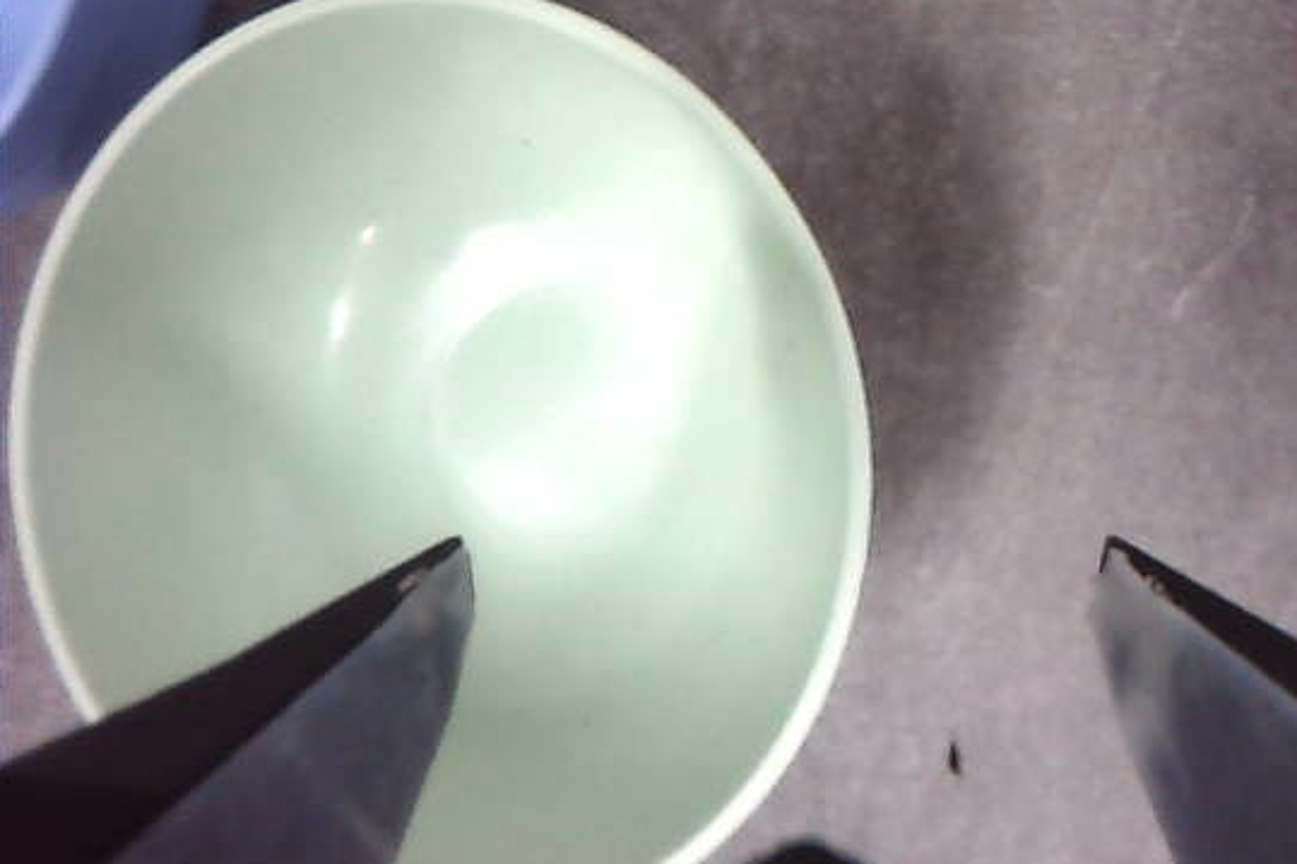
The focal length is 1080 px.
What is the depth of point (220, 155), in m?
0.176
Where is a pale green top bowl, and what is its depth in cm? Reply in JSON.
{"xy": [422, 265], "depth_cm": 20.5}
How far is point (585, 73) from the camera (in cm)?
15.9
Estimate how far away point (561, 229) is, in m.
0.200
